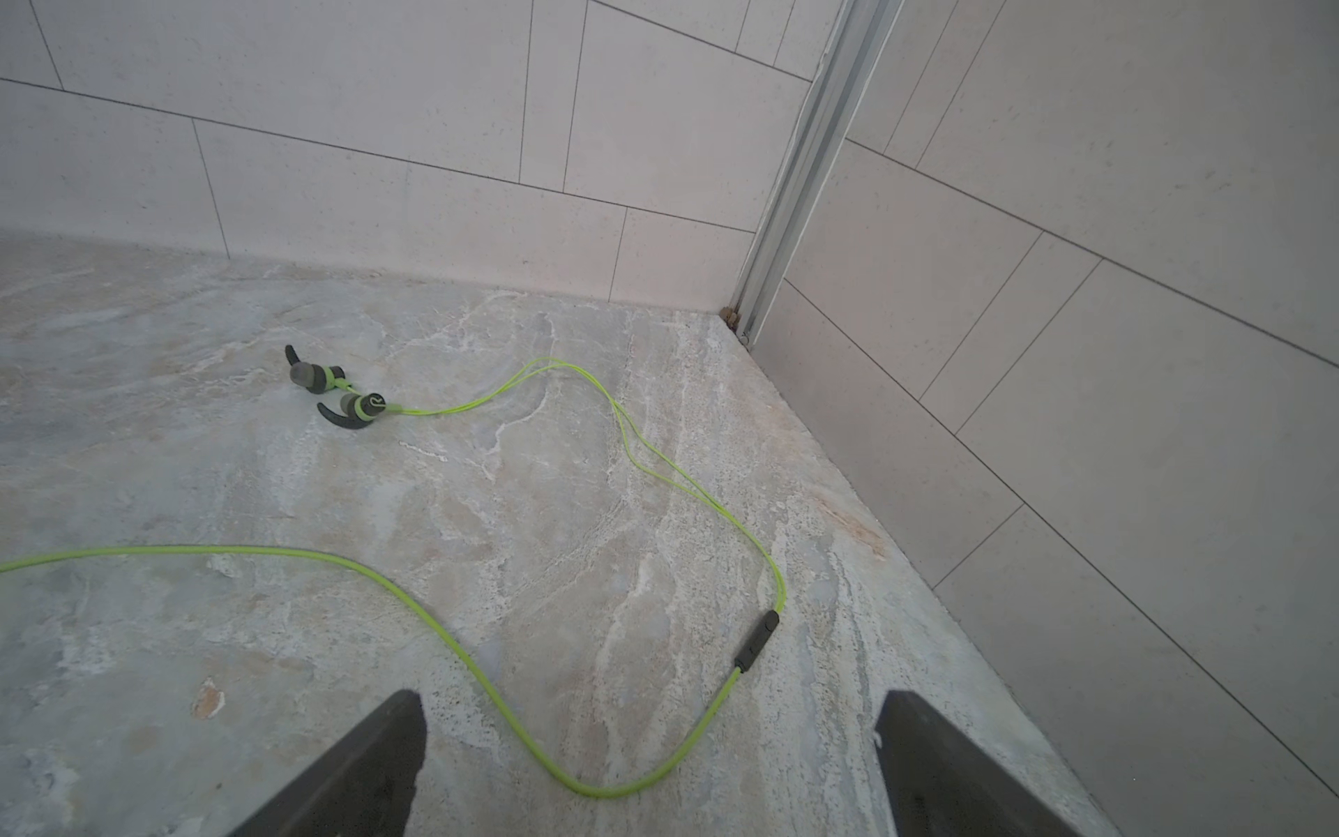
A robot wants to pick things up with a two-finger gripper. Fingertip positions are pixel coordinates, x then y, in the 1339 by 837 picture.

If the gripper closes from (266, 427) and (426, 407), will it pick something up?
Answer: Yes

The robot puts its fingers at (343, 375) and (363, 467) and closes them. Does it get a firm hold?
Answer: No

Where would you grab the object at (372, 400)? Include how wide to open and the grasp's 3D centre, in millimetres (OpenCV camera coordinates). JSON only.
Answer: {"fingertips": [[266, 430], [426, 406]], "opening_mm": 74, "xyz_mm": [-160, -13, 254]}

